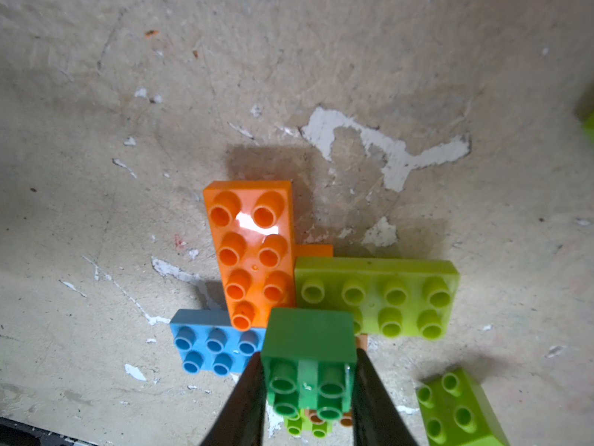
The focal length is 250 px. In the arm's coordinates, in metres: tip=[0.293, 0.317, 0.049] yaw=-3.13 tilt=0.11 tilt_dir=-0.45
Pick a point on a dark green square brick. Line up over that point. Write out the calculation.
Dark green square brick: at (308, 362)
Spot straight below the gripper: (306, 364)
Gap right in the image ≈ 0.002 m
Gap up in the image ≈ 0.011 m
Image right, in the arm's axes = (cos(yaw), sin(yaw)) = (cos(-3.13), sin(-3.13)) = (-1.000, -0.012)
Image up, in the arm's axes = (-sin(yaw), cos(yaw)) = (0.012, -1.000)
Move = gap right * image right + gap up * image up = 0.002 * (-1.000, -0.012) + 0.011 * (0.012, -1.000) = (-0.002, -0.011) m
Goal = tip + move = (0.293, 0.317) + (-0.002, -0.011) = (0.291, 0.306) m
Length of the move = sqrt((-0.002)^2 + (-0.011)^2) = 0.011 m
Already lined up (within 0.02 m)? 0.011 < 0.02, so yes
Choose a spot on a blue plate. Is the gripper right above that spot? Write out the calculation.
Blue plate: at (212, 343)
Spot straight below the gripper: (306, 364)
Gap right in the image ≈ -0.047 m
Gap up in the image ≈ -0.015 m (measured parallel to the ground, though from here the point appears above the landing spot)
Image right, in the arm's axes = (cos(yaw), sin(yaw)) = (cos(-3.13), sin(-3.13)) = (-1.000, -0.012)
Image up, in the arm's axes = (-sin(yaw), cos(yaw)) = (0.012, -1.000)
Move = gap right * image right + gap up * image up = -0.047 * (-1.000, -0.012) + (-0.015) * (0.012, -1.000) = (0.047, 0.016) m
Goal = tip + move = (0.293, 0.317) + (0.047, 0.016) = (0.340, 0.333) m
Length of the move = sqrt(0.047^2 + 0.016^2) = 0.050 m
Lined up (within 0.02 m)? 0.050 >= 0.02, so no
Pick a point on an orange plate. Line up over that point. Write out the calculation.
Orange plate: at (250, 247)
Spot straight below the gripper: (306, 364)
Gap right in the image ≈ -0.024 m
Gap up in the image ≈ 0.036 m
Image right, in the arm's axes = (cos(yaw), sin(yaw)) = (cos(-3.13), sin(-3.13)) = (-1.000, -0.012)
Image up, in the arm's axes = (-sin(yaw), cos(yaw)) = (0.012, -1.000)
Move = gap right * image right + gap up * image up = -0.024 * (-1.000, -0.012) + 0.036 * (0.012, -1.000) = (0.024, -0.036) m
Goal = tip + move = (0.293, 0.317) + (0.024, -0.036) = (0.317, 0.281) m
Length of the move = sqrt(0.024^2 + (-0.036)^2) = 0.043 m
Already lined up (within 0.02 m)? 0.043 >= 0.02, so no
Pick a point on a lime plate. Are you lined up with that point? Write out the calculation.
Lime plate: at (374, 295)
Spot straight below the gripper: (306, 364)
Gap right in the image ≈ 0.026 m
Gap up in the image ≈ 0.020 m
Image right, in the arm's axes = (cos(yaw), sin(yaw)) = (cos(-3.13), sin(-3.13)) = (-1.000, -0.012)
Image up, in the arm's axes = (-sin(yaw), cos(yaw)) = (0.012, -1.000)
Move = gap right * image right + gap up * image up = 0.026 * (-1.000, -0.012) + 0.020 * (0.012, -1.000) = (-0.026, -0.020) m
Goal = tip + move = (0.293, 0.317) + (-0.026, -0.020) = (0.267, 0.297) m
Length of the move = sqrt((-0.026)^2 + (-0.020)^2) = 0.033 m
Lined up (within 0.02 m)? 0.033 >= 0.02, so no
